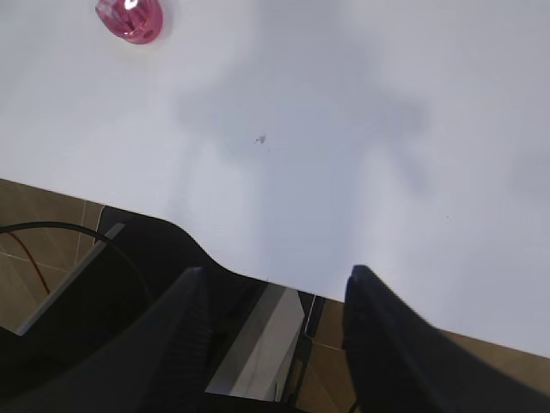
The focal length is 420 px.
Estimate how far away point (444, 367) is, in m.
0.071
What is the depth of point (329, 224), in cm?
29.0
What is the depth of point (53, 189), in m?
0.321
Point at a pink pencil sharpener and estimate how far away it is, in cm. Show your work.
Pixel: (134, 21)
Endpoints: (103, 21), (161, 21)
Size in pixels = 161 - 103 = 58 px
True size ~ 3.8 cm
Distance from the camera = focal length * true size / size in pixels = 420 * 3.8 / 58 = 27.5 cm
